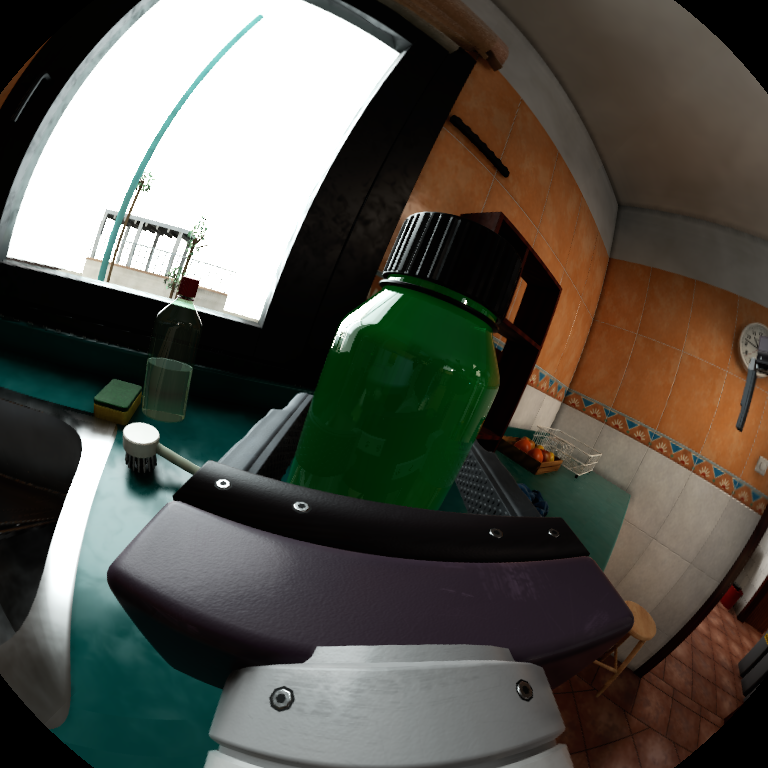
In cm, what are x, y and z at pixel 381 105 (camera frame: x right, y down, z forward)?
(-0.6, -65.3, 45.7)

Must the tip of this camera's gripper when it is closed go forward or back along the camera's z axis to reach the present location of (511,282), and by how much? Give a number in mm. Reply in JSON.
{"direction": "back", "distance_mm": 63}

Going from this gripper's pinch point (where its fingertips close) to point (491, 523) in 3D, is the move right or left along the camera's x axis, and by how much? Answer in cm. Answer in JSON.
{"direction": "right", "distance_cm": 3.1}

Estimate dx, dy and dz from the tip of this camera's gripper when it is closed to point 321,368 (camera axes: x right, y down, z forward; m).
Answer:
(-0.143, -0.063, 0.474)

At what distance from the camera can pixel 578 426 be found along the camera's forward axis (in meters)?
1.489

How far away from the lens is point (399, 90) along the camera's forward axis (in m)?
0.453

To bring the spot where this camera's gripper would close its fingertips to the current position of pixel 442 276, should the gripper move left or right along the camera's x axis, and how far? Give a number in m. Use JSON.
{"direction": "right", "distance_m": 0.025}

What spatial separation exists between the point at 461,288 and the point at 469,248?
0.70 inches

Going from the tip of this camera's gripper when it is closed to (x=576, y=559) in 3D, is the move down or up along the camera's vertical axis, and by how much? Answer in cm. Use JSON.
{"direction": "down", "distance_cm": 1.9}

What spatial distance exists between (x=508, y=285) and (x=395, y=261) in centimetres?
5.4

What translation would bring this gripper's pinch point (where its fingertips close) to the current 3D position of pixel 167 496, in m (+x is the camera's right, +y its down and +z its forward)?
(-0.253, 0.105, 0.073)

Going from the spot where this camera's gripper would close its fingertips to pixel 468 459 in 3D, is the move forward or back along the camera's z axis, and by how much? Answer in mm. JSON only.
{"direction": "back", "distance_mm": 37}

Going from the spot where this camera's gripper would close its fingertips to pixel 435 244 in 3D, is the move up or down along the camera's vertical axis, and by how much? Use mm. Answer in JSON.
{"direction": "up", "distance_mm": 87}

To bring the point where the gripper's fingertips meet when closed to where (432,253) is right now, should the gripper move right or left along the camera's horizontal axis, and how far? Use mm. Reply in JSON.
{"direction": "right", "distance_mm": 22}

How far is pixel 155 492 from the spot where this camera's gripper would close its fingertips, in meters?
0.293

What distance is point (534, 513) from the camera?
0.094 m

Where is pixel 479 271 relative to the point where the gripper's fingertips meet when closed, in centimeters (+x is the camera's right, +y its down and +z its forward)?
(4.1, -7.5, -7.3)

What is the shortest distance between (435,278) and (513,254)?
4.2 centimetres

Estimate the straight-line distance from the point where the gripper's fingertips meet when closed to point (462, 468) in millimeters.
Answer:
59

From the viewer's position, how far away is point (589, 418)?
1.441 meters
